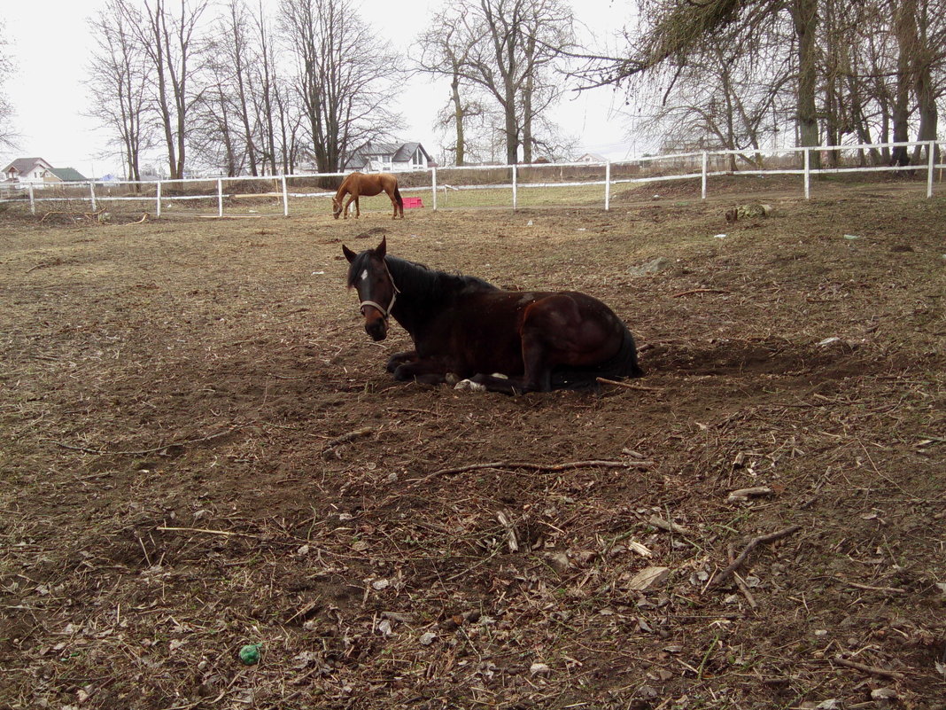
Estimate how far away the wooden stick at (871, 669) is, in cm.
221.7
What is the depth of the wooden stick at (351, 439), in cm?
421.9
